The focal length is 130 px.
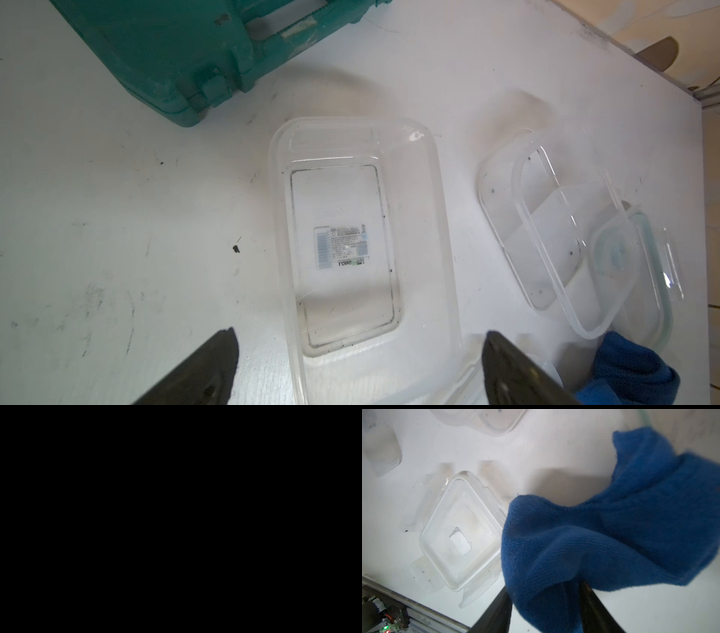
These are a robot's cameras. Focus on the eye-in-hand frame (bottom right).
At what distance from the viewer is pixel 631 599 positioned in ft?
0.441

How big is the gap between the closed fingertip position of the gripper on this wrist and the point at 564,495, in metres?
0.086

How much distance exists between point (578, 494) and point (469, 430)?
0.147m

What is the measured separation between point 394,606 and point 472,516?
0.356m

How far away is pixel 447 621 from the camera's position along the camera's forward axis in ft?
0.854

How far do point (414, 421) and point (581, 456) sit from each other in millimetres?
228

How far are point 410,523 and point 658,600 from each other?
0.368 metres

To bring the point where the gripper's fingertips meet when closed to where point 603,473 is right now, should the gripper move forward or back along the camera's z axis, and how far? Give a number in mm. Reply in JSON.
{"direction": "forward", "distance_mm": 24}

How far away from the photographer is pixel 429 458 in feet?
0.577

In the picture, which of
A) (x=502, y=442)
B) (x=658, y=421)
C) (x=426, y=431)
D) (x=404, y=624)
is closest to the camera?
(x=658, y=421)

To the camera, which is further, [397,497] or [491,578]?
[397,497]

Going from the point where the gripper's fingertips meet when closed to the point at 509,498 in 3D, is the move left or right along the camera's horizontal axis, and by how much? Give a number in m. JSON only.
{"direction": "left", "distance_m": 0.042}

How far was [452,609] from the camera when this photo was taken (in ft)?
0.783

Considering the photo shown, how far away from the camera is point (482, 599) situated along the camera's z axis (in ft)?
0.672

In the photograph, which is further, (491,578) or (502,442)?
(491,578)

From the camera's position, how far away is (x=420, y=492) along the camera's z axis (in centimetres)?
19.6

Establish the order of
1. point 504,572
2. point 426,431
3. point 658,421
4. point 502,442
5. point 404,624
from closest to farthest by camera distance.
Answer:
1. point 504,572
2. point 658,421
3. point 502,442
4. point 426,431
5. point 404,624

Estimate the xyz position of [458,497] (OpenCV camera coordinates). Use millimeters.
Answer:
(-119, -28, 175)

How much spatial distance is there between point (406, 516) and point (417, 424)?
14.2cm

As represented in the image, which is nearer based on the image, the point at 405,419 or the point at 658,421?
the point at 658,421

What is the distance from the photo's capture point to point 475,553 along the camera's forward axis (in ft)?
0.614

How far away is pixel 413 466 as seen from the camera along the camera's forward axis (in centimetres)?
18.9

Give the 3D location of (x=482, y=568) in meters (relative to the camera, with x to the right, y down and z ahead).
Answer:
(-0.092, 0.069, 0.189)

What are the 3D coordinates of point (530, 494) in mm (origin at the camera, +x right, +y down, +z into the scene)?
(-15, -26, 143)

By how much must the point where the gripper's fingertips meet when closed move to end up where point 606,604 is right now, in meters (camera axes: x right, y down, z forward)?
(0.072, 0.041, 0.049)

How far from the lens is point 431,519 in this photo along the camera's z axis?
7.81 inches

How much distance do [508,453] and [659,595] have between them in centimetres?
21.0
